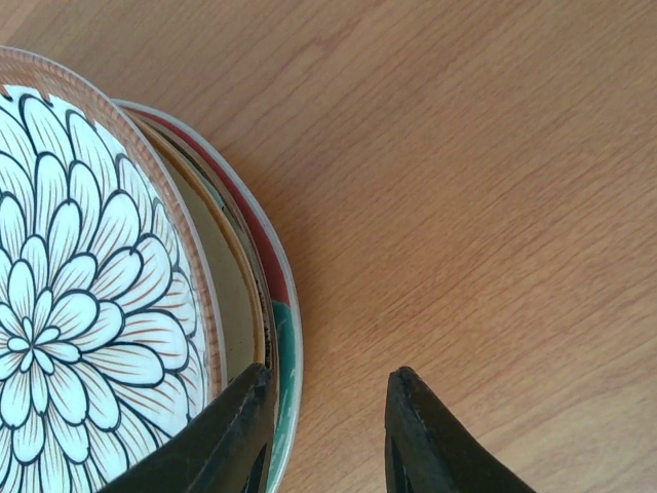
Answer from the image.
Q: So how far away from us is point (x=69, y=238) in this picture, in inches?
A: 6.0
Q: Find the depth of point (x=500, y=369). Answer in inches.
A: 5.8
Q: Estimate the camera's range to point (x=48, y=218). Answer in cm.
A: 15.5
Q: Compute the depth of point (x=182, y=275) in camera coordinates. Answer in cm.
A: 12.2
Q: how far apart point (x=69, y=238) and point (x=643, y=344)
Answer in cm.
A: 20.8
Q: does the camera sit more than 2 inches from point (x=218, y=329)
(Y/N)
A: Y
